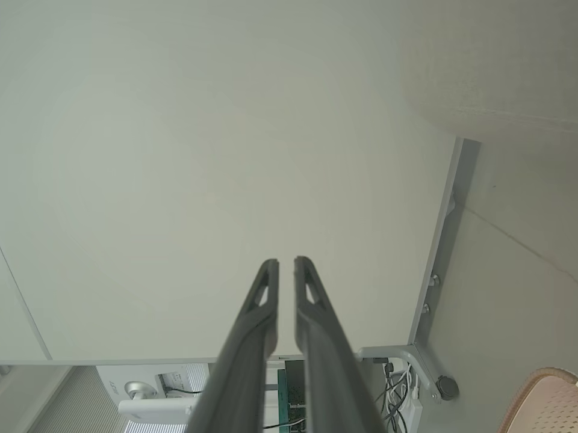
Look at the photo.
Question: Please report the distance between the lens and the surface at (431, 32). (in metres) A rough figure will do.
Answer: 0.29 m

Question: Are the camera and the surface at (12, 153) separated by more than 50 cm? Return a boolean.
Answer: True

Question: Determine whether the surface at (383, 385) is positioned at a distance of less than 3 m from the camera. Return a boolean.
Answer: True

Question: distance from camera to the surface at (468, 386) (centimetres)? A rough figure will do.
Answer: 76 cm

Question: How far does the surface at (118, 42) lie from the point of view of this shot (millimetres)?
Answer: 612 mm

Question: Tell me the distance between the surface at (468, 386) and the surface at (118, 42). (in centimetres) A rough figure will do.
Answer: 117 cm

